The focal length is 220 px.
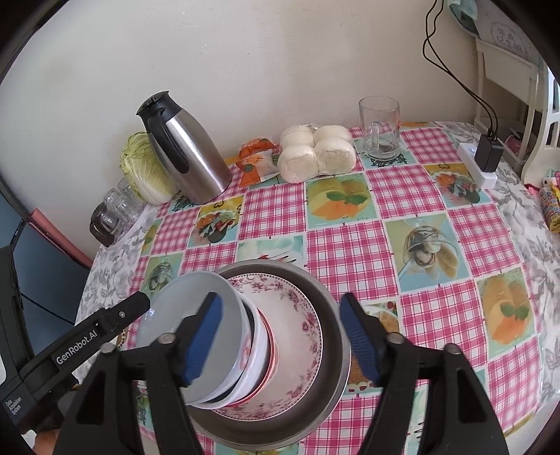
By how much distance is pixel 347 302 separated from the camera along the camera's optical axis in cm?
10.0

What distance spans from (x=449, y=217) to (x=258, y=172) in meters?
0.369

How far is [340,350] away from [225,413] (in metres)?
0.142

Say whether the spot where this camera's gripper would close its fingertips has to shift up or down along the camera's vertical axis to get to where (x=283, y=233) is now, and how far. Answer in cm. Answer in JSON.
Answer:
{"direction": "up", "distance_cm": 4.8}

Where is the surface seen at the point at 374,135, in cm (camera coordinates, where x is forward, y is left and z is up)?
(30.3, -16.0, 17.6)

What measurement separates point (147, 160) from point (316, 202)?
0.402m

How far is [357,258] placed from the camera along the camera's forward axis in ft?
0.949

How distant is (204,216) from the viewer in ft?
1.479

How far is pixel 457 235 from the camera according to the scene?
246 mm

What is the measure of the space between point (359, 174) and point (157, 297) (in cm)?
37.8

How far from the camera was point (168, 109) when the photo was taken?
0.320m

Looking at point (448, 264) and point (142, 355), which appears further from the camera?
point (448, 264)

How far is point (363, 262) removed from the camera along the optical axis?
0.928 feet

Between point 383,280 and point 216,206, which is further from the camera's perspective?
point 216,206

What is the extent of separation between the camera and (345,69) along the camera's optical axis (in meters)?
0.371

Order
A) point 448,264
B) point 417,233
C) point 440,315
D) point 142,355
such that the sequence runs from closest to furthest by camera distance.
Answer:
point 142,355
point 440,315
point 448,264
point 417,233

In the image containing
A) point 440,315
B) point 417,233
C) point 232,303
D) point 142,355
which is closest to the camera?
point 142,355

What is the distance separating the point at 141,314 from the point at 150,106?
373 mm

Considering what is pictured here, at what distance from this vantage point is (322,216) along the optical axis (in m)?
0.347

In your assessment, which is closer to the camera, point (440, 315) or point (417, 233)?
point (440, 315)

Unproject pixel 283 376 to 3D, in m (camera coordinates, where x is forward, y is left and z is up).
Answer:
(0.201, -0.005, -0.148)

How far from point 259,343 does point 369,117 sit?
1.257 ft

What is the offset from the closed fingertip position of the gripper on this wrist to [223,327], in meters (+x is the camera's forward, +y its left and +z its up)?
(0.005, 0.039, -0.022)

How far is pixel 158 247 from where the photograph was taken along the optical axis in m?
0.449

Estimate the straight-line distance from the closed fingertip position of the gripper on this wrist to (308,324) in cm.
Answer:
11.1

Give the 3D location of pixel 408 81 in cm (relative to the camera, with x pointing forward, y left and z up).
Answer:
(36.0, -33.2, 40.8)

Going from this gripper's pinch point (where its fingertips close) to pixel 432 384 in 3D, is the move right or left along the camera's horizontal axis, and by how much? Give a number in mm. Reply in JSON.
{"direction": "right", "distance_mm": 60}
